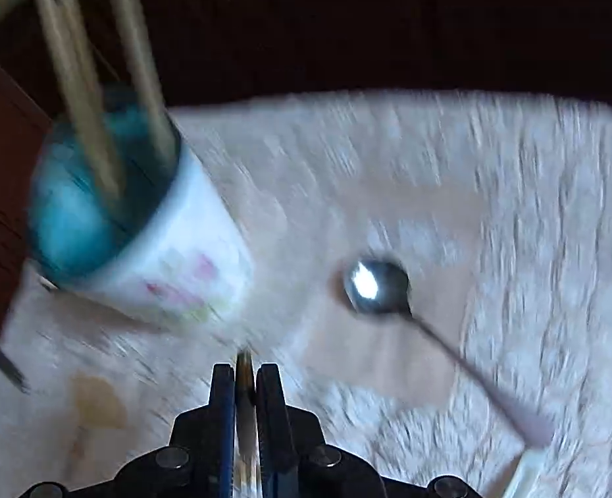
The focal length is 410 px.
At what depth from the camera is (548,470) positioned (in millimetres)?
162

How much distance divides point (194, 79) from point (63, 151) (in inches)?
27.75

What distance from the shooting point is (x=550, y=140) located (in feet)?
0.68

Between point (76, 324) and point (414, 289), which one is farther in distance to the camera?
point (76, 324)

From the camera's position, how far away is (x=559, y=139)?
0.671 ft

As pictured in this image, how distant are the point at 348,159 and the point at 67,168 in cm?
18.4

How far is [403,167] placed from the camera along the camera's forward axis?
24.9cm

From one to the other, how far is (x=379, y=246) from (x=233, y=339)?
113mm

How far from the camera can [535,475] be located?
0.533ft

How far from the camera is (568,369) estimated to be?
0.606 feet

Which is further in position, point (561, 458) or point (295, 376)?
point (295, 376)

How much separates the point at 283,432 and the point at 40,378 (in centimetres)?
32.0

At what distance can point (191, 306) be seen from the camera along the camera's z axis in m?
0.21

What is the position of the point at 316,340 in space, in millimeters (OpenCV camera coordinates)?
(7, 55, 244)

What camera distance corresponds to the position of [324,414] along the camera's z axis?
0.716 ft

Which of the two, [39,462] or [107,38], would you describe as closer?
[39,462]

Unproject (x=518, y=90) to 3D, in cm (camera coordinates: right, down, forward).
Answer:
(40.4, -29.3, 64.2)

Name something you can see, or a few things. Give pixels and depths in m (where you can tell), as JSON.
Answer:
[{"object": "thin dark utensil", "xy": [245, 414]}, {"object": "cup", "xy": [140, 216]}, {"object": "quilted cloth", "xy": [594, 236]}, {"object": "metal spoon", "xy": [390, 295], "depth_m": 0.241}, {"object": "pale utensil", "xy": [522, 479], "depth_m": 0.164}]
